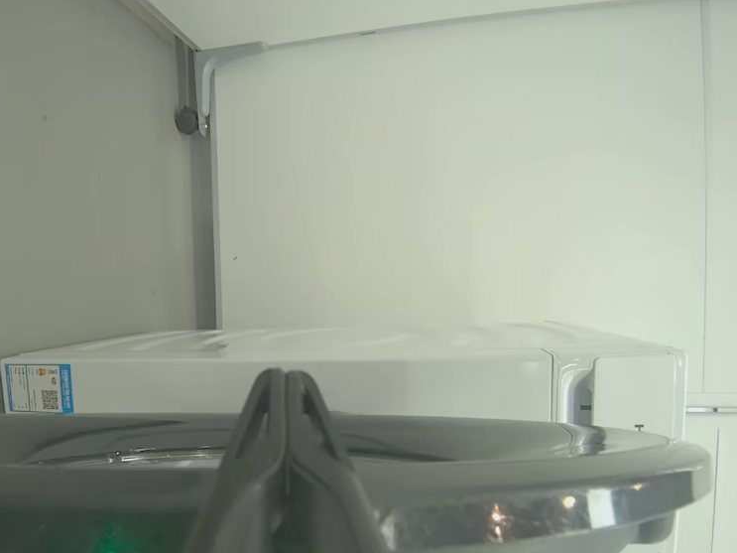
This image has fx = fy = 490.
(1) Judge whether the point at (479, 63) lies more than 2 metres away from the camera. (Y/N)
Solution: N
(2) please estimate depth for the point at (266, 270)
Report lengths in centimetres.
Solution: 98.4 centimetres
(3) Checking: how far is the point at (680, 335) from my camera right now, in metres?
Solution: 0.932 metres
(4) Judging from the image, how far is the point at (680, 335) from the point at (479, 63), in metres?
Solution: 0.594 metres
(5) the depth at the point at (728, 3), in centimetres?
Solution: 89.9 centimetres
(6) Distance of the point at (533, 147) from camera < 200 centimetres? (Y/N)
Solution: Y
